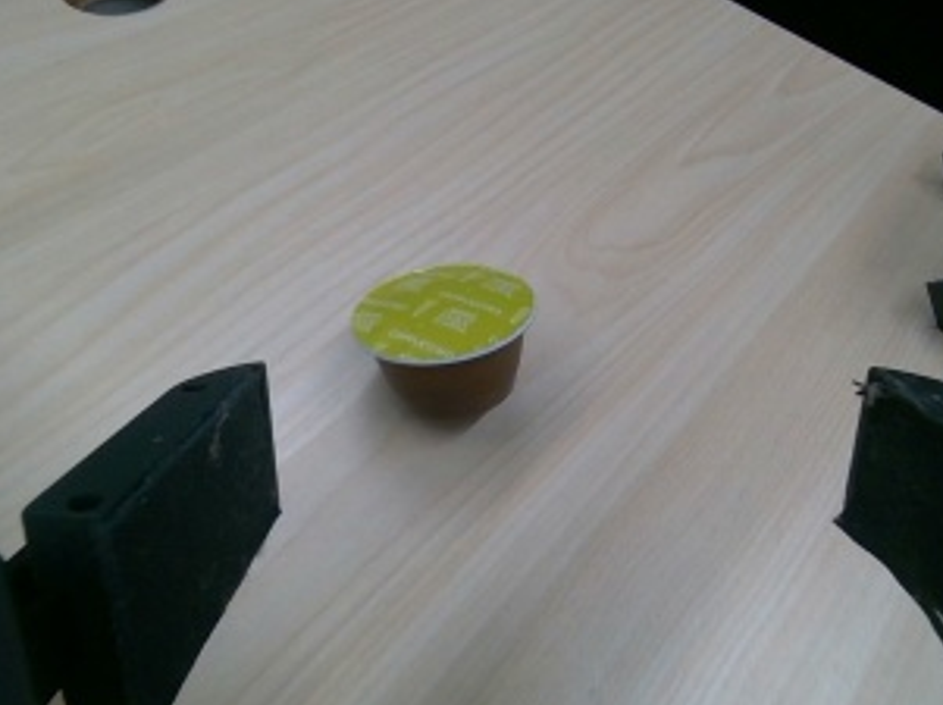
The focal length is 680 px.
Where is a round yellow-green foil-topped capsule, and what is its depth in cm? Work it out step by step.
Position in the image: (443, 318)
Edge pixels: (354, 312), (517, 357)
Size in the image = √((517 - 354)² + (357 - 312)²) = 169 px
True size ≈ 5.0 cm
Distance = focal length × true size / size in the image = 680 × 5.0 / 169 = 20.1 cm
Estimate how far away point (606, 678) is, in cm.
18.1
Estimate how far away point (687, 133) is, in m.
0.319
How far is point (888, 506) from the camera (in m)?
0.086
